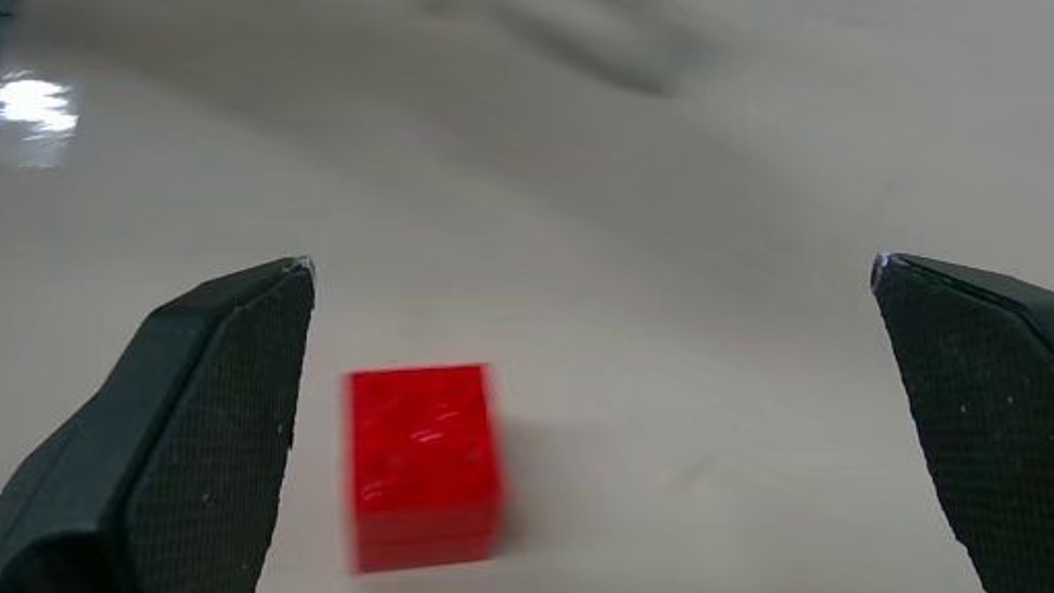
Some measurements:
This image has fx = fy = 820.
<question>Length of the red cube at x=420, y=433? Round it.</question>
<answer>Around 4 cm, longest side.</answer>
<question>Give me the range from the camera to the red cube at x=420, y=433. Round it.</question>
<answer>It's about 16 cm away.</answer>
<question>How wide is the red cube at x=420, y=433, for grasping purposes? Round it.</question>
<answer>Something like 3 cm.</answer>
